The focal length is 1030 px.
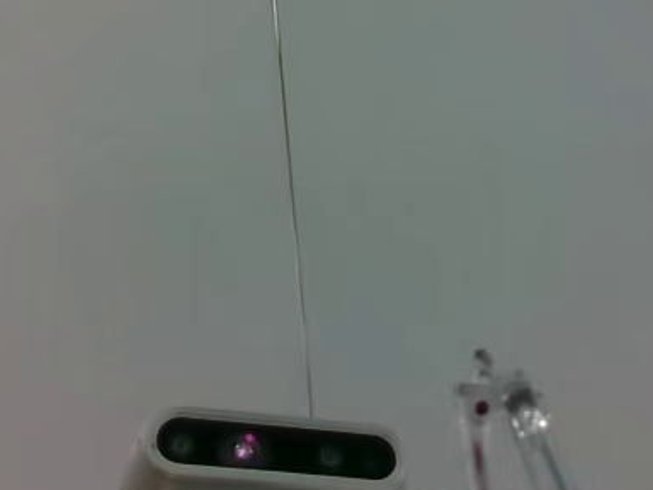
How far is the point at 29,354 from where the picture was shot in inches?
26.17

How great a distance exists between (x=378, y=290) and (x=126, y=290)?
16.6cm

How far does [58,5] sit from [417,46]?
0.809 ft

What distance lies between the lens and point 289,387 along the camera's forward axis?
683 millimetres

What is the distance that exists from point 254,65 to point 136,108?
85mm

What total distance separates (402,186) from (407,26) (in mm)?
116

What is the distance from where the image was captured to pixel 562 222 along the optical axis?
0.72 meters

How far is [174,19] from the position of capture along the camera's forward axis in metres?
0.70

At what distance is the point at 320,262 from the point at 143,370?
134 mm

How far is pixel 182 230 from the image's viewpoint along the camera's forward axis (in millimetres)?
686

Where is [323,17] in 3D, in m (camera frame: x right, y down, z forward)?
(-0.002, -0.159, 0.716)

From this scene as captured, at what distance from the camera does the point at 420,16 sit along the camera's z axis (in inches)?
28.55

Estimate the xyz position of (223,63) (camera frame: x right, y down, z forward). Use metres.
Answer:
(-0.071, -0.124, 0.702)

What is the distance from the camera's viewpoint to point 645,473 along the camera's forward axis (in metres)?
0.70

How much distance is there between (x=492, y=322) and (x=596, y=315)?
74 mm

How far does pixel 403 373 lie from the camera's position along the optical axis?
2.276 feet

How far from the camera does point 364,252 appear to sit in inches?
27.55

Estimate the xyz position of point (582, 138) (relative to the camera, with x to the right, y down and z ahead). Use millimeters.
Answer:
(183, -76, 729)
